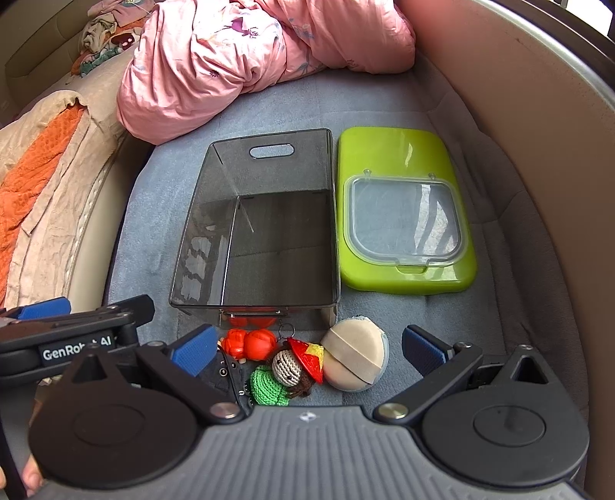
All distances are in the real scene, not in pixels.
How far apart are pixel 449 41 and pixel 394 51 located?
0.529ft

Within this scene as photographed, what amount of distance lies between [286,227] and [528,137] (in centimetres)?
47.9

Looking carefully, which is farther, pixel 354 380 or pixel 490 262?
pixel 490 262

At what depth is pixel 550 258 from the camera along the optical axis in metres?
0.334

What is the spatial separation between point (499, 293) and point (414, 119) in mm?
456

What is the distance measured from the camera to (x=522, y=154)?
0.380 meters

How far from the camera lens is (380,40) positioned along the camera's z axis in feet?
1.829

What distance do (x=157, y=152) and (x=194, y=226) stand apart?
46.0 centimetres

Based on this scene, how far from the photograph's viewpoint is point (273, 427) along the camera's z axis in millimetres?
52

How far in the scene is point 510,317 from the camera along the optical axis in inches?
14.86

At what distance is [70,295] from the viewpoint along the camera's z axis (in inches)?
25.60

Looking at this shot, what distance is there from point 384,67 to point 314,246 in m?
0.598

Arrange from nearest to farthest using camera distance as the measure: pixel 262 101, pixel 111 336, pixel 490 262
pixel 111 336, pixel 490 262, pixel 262 101

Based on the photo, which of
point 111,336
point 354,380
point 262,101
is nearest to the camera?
point 111,336

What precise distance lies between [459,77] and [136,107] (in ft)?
2.709

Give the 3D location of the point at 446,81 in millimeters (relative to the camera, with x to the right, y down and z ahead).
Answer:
(358, -464, 572)

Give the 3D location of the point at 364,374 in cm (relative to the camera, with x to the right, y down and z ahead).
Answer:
(7.2, 14.8, 34.7)

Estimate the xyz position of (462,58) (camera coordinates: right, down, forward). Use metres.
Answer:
(0.357, -0.468, 0.467)

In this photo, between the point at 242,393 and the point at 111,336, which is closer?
the point at 111,336

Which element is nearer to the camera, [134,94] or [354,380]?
[354,380]

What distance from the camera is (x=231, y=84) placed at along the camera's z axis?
593 millimetres

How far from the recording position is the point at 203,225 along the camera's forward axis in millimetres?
417

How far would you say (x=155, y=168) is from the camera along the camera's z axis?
25.21 inches
